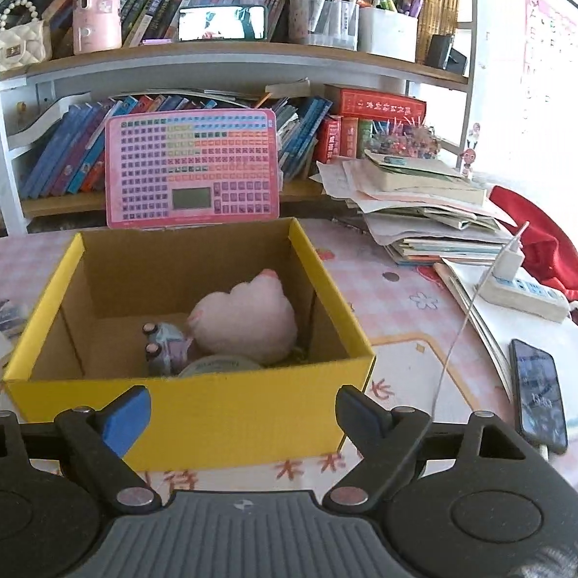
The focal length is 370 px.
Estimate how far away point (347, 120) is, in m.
0.71
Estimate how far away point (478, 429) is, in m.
0.07
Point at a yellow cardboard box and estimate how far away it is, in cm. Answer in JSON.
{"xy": [81, 346], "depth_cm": 35.5}
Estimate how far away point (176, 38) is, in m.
0.53
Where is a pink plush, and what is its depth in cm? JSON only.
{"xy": [249, 321], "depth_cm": 33.7}
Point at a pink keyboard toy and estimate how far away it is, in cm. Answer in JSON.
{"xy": [179, 168], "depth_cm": 62.4}
